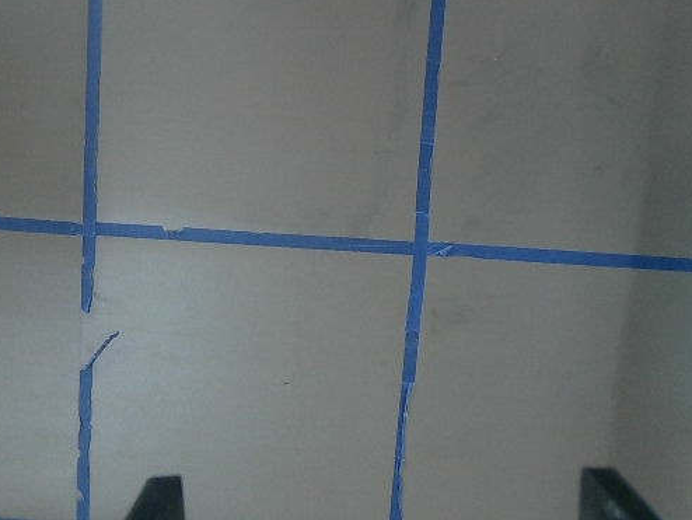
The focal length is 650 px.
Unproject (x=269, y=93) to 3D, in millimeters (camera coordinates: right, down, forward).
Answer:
(-55, -121, 466)

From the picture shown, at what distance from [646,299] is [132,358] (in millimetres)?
391

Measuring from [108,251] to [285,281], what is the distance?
0.442 feet

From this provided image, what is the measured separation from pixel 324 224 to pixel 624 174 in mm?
222

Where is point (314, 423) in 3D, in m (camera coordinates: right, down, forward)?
(-0.024, 0.127, 0.503)

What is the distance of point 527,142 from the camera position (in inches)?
18.54

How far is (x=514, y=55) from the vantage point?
462 millimetres

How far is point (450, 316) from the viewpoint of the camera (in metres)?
0.490

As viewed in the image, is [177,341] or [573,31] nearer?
[573,31]

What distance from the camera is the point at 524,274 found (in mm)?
485

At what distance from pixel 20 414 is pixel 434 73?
16.11 inches

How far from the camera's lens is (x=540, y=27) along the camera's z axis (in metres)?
0.459

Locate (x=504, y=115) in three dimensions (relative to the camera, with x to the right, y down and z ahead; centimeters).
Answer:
(11.5, -10.4, 46.8)

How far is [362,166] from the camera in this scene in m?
0.474

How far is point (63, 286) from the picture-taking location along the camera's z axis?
0.488 metres

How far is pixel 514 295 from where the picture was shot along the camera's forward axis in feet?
1.600

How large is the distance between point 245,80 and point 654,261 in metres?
0.329

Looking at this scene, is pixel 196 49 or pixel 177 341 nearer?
pixel 196 49

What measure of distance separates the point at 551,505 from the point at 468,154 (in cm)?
28.0

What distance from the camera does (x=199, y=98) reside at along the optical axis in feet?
1.532
